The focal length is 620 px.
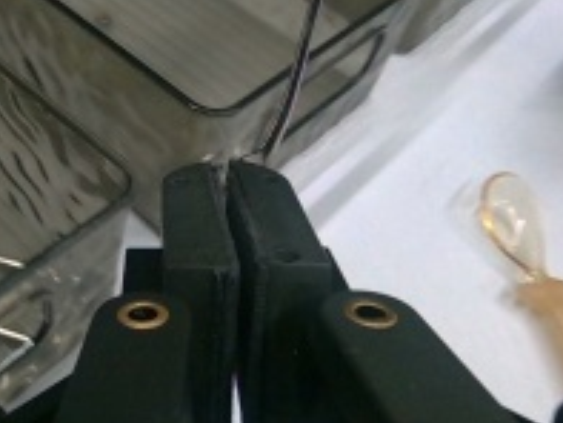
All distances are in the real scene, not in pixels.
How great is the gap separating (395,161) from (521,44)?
151 mm

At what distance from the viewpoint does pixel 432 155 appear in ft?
1.053

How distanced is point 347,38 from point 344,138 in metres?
0.082

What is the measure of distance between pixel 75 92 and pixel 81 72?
14 mm

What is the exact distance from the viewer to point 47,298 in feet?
0.530

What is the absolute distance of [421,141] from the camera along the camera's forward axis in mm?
325

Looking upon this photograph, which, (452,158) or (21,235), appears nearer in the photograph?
(21,235)

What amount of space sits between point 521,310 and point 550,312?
1.1 cm

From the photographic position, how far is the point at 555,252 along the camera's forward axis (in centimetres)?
30.2

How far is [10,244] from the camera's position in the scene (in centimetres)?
22.3

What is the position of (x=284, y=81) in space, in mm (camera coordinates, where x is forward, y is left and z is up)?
(208, 0, 43)

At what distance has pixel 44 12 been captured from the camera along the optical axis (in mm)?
210

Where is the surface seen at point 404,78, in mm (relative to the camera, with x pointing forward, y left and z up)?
(354, -65, 73)

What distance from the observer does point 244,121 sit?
0.205 m

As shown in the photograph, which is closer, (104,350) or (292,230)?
(104,350)

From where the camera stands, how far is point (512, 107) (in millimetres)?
362

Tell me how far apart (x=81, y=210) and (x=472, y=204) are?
0.188 metres

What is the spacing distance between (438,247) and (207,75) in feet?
0.446

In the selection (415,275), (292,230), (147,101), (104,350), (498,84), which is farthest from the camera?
(498,84)

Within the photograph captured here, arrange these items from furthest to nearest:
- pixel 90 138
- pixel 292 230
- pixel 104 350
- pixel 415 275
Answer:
pixel 415 275
pixel 90 138
pixel 292 230
pixel 104 350

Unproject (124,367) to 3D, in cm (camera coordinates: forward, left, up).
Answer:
(6.2, 1.6, -1.6)

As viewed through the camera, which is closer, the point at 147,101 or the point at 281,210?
the point at 281,210

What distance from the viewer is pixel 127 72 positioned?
0.649ft
